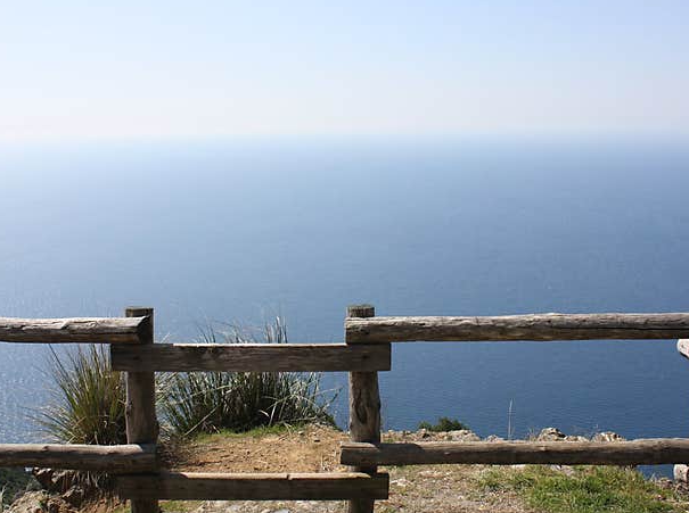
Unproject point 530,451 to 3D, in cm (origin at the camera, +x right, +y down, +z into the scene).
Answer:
(125, 132, 499)

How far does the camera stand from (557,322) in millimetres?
4857

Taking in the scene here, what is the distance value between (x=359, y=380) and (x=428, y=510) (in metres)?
1.85

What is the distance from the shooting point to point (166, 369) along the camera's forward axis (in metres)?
5.00

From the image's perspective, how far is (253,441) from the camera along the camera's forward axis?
8234 mm

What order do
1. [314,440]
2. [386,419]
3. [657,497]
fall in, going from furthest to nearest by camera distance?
[386,419] → [314,440] → [657,497]

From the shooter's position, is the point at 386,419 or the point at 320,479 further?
the point at 386,419

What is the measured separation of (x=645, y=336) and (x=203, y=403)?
5.60 metres

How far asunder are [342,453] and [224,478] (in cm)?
81

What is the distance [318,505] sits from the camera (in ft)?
20.8

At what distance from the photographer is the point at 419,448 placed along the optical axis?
5.01 metres

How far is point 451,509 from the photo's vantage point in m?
6.19

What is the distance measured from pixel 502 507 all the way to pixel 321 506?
5.01 feet

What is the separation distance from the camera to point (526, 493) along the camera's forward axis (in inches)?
254

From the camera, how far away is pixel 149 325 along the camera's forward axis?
515 cm

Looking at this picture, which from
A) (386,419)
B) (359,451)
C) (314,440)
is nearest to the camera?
(359,451)

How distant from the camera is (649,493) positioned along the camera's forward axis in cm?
654

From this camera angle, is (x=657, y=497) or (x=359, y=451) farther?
(x=657, y=497)

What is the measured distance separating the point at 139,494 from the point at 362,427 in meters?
1.61

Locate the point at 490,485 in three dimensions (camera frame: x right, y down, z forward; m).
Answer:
(1.31, 2.06, 6.63)

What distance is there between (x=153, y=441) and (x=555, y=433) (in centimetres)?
523

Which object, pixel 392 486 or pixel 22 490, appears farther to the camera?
pixel 22 490

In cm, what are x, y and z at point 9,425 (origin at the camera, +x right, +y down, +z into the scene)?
(-2127, 1082, 4774)
